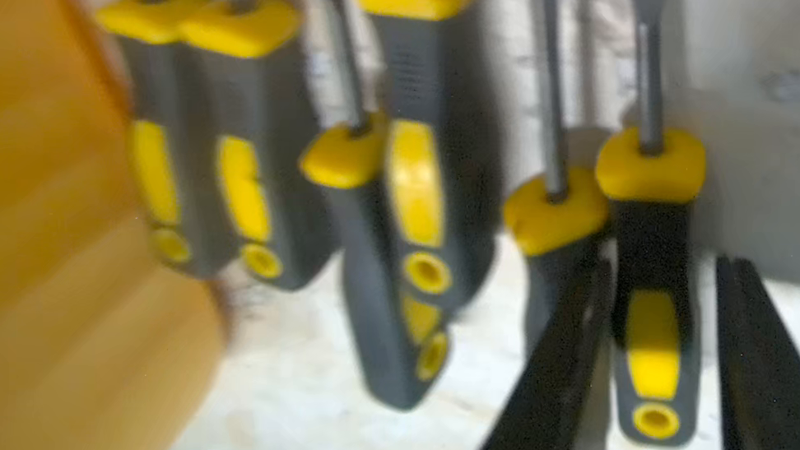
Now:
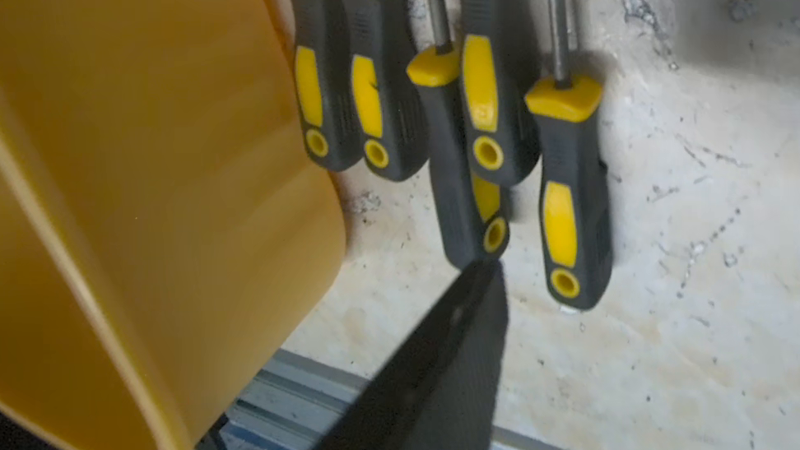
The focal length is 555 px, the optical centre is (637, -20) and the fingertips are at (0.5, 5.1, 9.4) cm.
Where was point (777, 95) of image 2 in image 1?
out of view
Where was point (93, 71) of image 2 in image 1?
out of view
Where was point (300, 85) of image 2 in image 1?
[141, 171]
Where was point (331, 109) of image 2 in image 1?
[191, 203]
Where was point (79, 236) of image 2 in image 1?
out of view
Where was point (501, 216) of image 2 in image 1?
[440, 334]
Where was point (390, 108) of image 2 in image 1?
[280, 204]
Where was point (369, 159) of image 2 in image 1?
[252, 266]
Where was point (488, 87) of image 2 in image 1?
[426, 190]
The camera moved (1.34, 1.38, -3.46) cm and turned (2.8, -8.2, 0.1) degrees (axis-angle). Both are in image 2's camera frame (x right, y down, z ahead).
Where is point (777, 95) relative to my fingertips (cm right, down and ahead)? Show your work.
Same point in image 1: out of view, so can't triangulate
Estimated depth: about 11.8 cm
Right of the camera = (x - centre x) * depth / focal length = (777 - 637) * 11.8 / 555 = 3.0 cm
Down from the camera = (y - centre y) * depth / focal length = (95 - (-20)) * 11.8 / 555 = 2.4 cm
Offset = (right, down, depth) - fingertips = (3.0, 2.4, 11.8) - (0.5, 5.1, 9.4) = (2.5, -2.7, 2.4) cm
Between the fingers? no
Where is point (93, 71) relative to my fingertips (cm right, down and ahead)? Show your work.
Same point in image 1: out of view, so can't triangulate
Estimated depth: about 12.2 cm
Right of the camera = (x - centre x) * depth / focal length = (93 - 637) * 12.2 / 555 = -12.0 cm
Down from the camera = (y - centre y) * depth / focal length = (71 - (-20)) * 12.2 / 555 = 2.0 cm
Offset = (right, down, depth) - fingertips = (-12.0, 2.0, 12.2) - (0.5, 5.1, 9.4) = (-12.5, -3.1, 2.8) cm
Between the fingers? no
